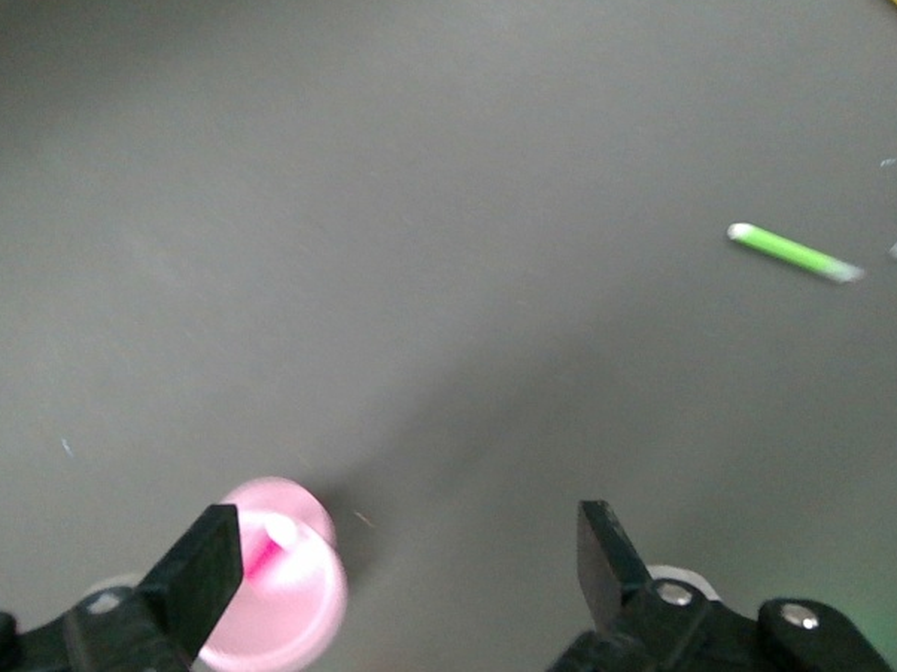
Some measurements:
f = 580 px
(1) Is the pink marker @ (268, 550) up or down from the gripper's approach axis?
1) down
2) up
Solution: 1
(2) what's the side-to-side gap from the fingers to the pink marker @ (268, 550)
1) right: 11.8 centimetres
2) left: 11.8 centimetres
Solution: 2
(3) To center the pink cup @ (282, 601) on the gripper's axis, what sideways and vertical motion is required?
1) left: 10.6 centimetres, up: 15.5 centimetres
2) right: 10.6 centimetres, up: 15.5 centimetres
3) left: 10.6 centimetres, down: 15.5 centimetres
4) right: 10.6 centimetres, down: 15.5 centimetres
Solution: 3
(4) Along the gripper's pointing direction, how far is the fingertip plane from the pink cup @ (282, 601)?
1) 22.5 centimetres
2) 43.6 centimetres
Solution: 1
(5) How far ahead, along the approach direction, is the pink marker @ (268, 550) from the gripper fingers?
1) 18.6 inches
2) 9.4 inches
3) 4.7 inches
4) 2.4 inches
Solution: 2
